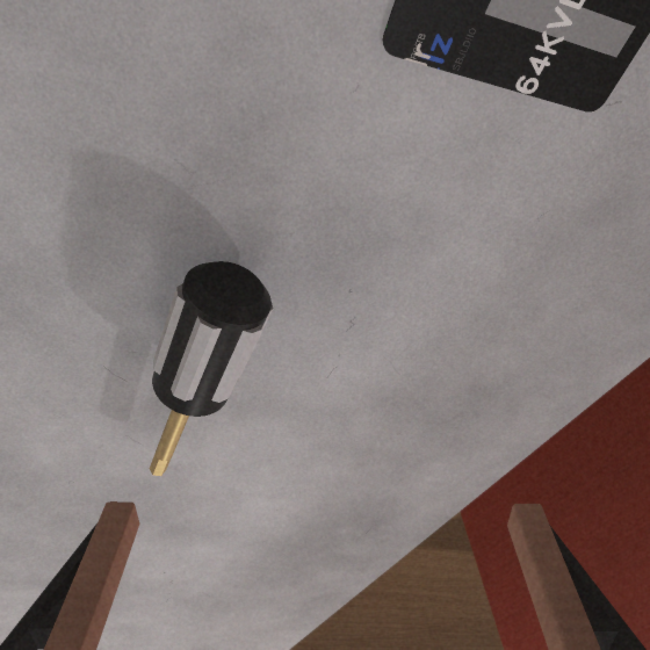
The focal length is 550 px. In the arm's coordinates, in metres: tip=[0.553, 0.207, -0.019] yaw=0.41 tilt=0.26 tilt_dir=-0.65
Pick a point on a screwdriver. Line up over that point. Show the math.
Screwdriver: pixel (206, 346)
Where the gripper would land: (299, 327)
Gap right in the picture ≈ -0.024 m
Gap up in the picture ≈ 0.020 m (measured in the arm's xy plane; from this camera angle, the point appears below the landing spot)
Picture right, in the arm's axes = (cos(yaw), sin(yaw)) = (cos(0.41), sin(0.41)) = (0.917, 0.399)
Picture up, in the arm's axes = (-sin(yaw), cos(yaw)) = (-0.399, 0.917)
Move = gap right × picture right + gap up × picture up = -0.024 × (0.917, 0.399) + 0.020 × (-0.399, 0.917) = (-0.030, 0.009) m
Goal = tip + move = (0.553, 0.207) + (-0.030, 0.009) = (0.523, 0.216) m
Length of the move = √((-0.030)² + 0.009²) = 0.031 m
Already lined up (within 0.02 m)? 0.031 ≥ 0.02, so no
